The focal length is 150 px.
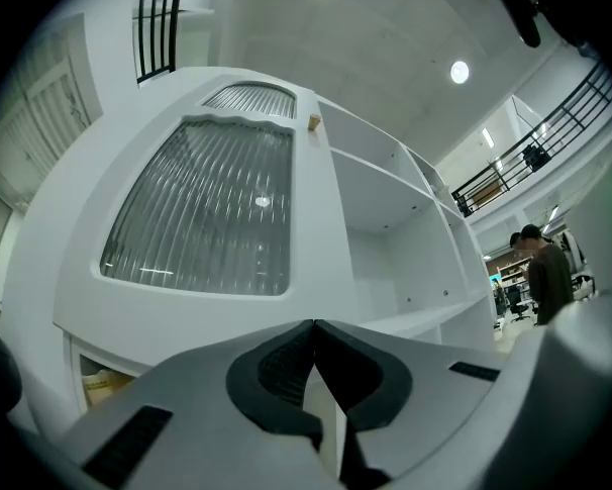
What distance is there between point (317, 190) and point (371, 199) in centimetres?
28.4

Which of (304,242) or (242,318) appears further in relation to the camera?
(304,242)

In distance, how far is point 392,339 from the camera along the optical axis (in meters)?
0.063

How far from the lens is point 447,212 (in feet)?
1.439

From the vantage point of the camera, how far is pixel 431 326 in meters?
0.187

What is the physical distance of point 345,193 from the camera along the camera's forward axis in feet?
1.252

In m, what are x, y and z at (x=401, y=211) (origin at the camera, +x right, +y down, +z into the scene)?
(0.314, -0.112, 0.446)

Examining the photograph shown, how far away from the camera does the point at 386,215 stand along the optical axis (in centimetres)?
47.1

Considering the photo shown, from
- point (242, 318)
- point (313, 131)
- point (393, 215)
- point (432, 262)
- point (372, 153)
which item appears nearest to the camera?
point (242, 318)

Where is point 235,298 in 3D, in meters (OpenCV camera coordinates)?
(-0.060, 0.045, 0.120)

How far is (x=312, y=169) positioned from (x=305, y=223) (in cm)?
8.7

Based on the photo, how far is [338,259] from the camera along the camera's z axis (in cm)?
15.1

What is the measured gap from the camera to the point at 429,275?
1.241ft

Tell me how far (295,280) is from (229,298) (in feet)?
0.196

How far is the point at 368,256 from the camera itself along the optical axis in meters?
0.515

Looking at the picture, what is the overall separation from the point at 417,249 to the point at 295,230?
0.466m

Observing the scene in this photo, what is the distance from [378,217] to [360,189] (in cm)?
16.6

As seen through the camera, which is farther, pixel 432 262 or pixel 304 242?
pixel 432 262

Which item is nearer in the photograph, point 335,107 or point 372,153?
point 335,107

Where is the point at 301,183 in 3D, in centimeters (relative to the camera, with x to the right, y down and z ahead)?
(-0.6, -7.4, 17.5)

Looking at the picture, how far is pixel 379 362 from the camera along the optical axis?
0.162ft

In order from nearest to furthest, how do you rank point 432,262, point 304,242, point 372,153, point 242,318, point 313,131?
point 242,318, point 304,242, point 313,131, point 432,262, point 372,153

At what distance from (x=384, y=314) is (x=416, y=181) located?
18.74 inches
